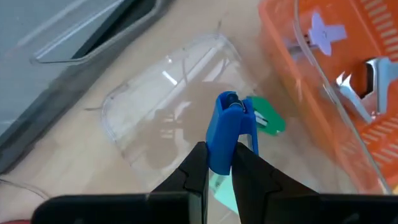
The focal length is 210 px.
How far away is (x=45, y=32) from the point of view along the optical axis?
0.19m

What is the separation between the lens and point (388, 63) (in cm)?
16.2

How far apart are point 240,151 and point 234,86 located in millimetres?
110

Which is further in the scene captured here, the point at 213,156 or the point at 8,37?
the point at 8,37

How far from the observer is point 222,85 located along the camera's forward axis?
194 mm

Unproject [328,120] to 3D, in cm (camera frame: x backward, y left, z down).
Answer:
(-18.9, -11.9, 0.8)

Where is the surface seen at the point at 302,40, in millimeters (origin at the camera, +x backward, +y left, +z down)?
(-167, -84, -58)

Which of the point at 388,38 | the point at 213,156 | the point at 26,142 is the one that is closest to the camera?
the point at 213,156

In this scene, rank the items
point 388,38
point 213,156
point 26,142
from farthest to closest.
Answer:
point 26,142 > point 388,38 > point 213,156

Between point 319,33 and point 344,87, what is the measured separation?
4.9 centimetres

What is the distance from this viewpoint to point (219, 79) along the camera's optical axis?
0.19m

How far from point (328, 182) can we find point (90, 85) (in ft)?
0.82

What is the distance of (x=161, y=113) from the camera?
0.647ft

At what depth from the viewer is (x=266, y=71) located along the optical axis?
192 millimetres

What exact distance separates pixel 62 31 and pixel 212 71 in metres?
0.14

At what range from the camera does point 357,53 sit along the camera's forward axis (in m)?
0.18

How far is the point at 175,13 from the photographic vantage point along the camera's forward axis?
19.0 cm

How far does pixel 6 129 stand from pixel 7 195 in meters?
0.07

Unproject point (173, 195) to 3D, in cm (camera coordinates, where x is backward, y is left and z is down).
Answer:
(-3.6, 0.4, 1.5)

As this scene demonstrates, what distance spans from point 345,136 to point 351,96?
3.8 centimetres

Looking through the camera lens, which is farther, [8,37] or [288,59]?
[8,37]

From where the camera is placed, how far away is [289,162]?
0.20 m
